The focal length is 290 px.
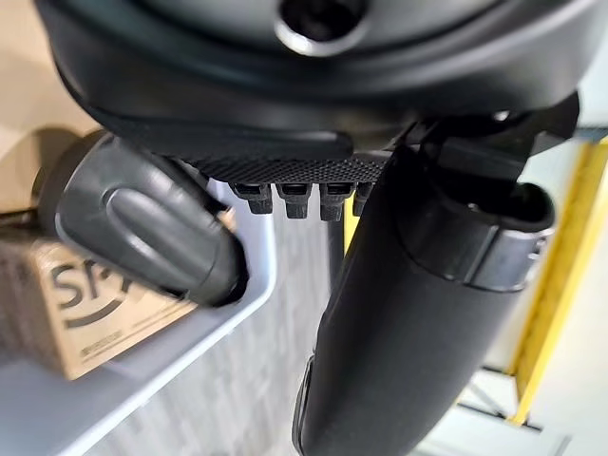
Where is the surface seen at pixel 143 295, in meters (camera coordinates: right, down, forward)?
(-0.215, 0.068, 0.356)

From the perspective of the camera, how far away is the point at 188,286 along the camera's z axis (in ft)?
1.203

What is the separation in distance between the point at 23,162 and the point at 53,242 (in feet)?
0.263

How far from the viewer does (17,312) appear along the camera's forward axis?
0.942 ft

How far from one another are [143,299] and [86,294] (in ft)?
0.214

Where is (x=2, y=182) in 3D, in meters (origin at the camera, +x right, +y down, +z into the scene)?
(-0.283, -0.052, 0.253)

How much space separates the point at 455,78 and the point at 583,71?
0.069 feet

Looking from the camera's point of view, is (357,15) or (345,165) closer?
(357,15)

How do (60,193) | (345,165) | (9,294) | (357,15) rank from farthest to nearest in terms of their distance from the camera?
(9,294) → (60,193) → (345,165) → (357,15)

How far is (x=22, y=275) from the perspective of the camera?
0.267 meters

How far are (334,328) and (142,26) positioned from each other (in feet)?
0.203

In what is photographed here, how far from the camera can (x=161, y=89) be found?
0.048m

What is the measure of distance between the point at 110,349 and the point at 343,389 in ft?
1.210

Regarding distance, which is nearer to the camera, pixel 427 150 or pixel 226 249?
pixel 427 150

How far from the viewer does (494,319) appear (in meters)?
0.053

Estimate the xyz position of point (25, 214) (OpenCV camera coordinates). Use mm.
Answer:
(-280, -25, 272)

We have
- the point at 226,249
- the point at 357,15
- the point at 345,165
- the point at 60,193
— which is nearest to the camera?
the point at 357,15

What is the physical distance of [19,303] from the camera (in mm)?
282

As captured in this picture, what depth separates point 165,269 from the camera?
0.339 m

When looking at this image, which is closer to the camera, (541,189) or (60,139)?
(541,189)

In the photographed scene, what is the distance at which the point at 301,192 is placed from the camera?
0.464 ft

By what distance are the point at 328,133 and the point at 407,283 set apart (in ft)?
0.103

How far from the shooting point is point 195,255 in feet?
1.216
